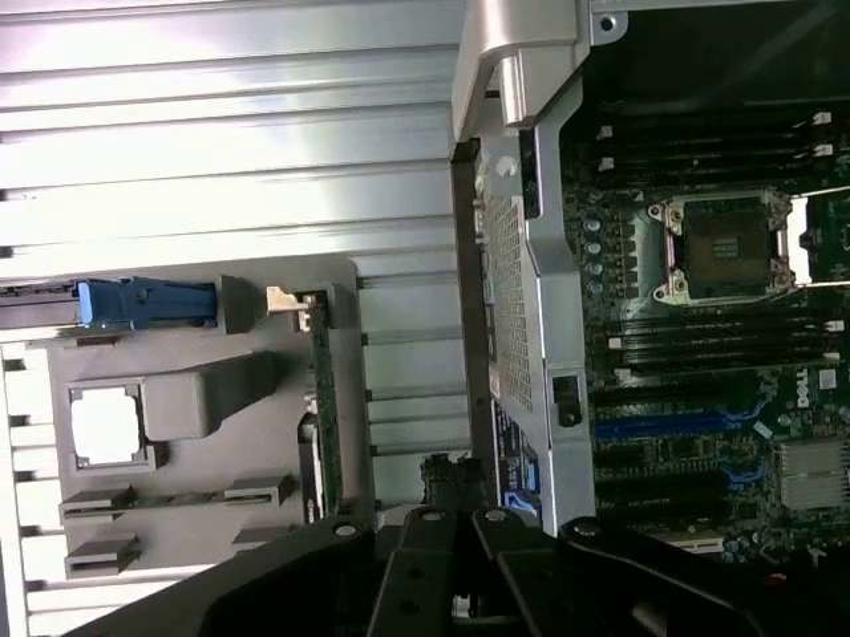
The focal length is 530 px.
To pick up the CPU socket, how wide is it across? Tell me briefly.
Close to 84 mm.
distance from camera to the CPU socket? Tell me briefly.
Around 350 mm.
